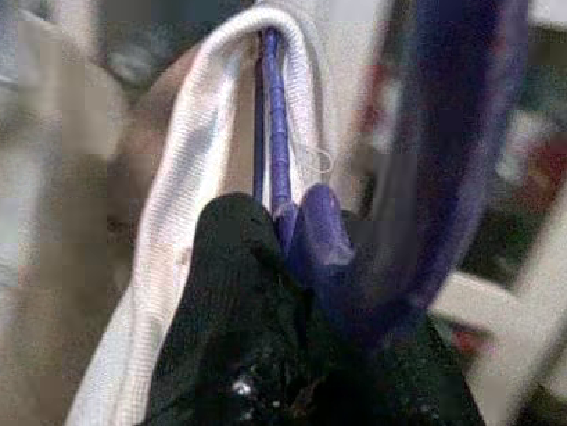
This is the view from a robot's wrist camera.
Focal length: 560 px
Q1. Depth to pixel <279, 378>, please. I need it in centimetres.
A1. 6.0

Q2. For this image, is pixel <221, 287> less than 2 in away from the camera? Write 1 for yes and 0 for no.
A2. 0

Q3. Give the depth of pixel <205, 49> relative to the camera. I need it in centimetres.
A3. 13.5

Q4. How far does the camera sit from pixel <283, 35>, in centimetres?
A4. 13.9

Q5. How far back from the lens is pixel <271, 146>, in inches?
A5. 5.0

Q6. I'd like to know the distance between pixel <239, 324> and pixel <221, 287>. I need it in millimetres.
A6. 6

